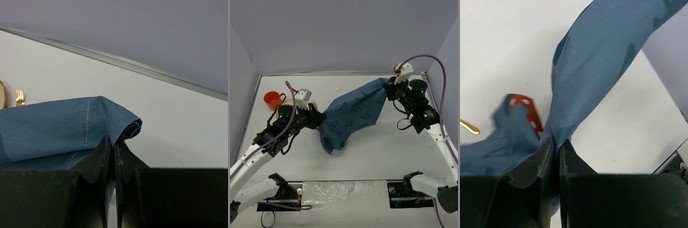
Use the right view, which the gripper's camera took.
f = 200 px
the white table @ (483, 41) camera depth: 0.446 metres
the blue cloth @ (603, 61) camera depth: 0.189 metres
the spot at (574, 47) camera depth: 0.171 metres
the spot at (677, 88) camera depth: 0.758 metres
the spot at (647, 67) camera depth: 0.710 metres
